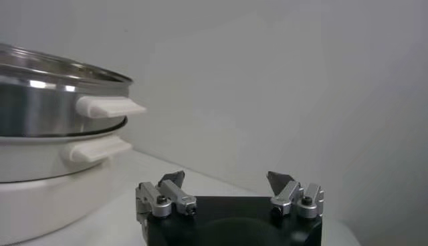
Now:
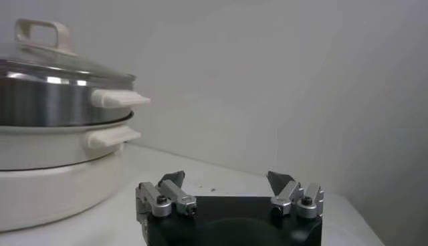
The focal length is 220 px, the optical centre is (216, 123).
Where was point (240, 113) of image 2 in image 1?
[242, 127]
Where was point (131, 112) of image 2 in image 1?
[124, 120]
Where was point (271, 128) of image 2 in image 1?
[273, 145]
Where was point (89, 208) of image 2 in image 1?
[68, 223]
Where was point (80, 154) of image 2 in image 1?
[60, 167]
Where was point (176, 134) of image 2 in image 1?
[173, 142]
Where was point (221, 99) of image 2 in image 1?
[223, 110]
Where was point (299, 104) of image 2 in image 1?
[305, 123]
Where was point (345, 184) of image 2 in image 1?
[347, 211]
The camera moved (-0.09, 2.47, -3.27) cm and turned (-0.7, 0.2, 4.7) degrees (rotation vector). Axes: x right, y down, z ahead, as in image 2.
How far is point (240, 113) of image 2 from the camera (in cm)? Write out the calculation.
Same point in image 1: (242, 127)
Lens distortion: small
Corrected for the turn = (242, 127) rotated by (0.7, -0.2, -4.7) degrees = (241, 122)
Shift in y = 122 - 113 = 9 px, too small to triangulate
Depth ≈ 61.9 cm
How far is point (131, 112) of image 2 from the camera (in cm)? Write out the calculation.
Same point in image 1: (124, 120)
Lens distortion: small
Corrected for the turn = (124, 120) rotated by (0.7, -0.2, -4.7) degrees = (123, 125)
Shift in y = 125 - 112 = 13 px
Pixels from centre = 125 - 123 = 2 px
Depth = (focal length · move down - pixels from centre · move ahead) / shift = (220 · 2.47 - 2 · (-3.27)) / 13 = (543.4 - (-6.54)) / 13 = 549.94 / 13 = 42.3 cm
